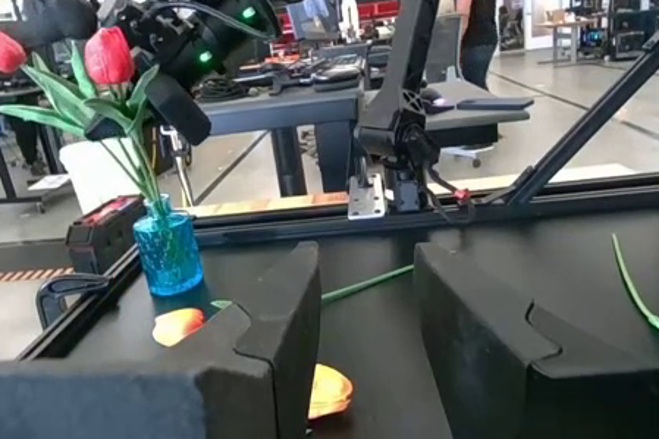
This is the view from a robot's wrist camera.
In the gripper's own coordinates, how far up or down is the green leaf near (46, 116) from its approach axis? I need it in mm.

Down by 41 mm.

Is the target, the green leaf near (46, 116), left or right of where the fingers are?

Left.

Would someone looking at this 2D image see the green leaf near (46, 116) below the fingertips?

No.

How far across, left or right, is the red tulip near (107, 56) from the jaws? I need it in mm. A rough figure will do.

Left by 176 mm.

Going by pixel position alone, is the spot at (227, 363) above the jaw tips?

No.

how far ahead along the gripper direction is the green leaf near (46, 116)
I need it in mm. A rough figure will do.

338 mm.

